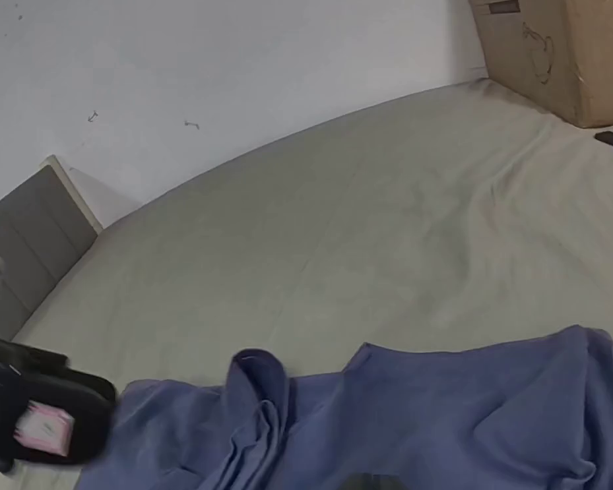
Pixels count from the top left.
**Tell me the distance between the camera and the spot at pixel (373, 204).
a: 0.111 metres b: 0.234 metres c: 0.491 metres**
c

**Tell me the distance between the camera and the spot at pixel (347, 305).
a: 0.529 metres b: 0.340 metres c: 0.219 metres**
b

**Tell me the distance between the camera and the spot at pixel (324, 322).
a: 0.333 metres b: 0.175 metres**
a

